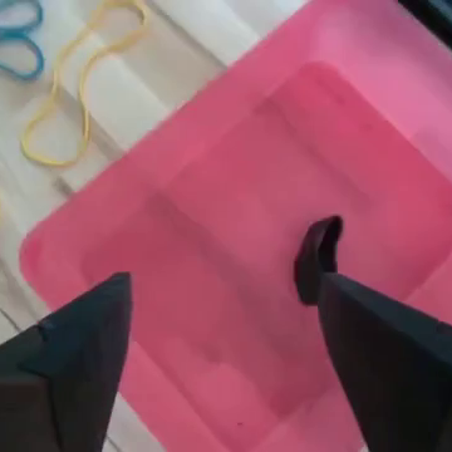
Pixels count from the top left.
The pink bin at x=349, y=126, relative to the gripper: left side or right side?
right
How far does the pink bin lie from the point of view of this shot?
0.294 meters
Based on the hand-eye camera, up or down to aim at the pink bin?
up
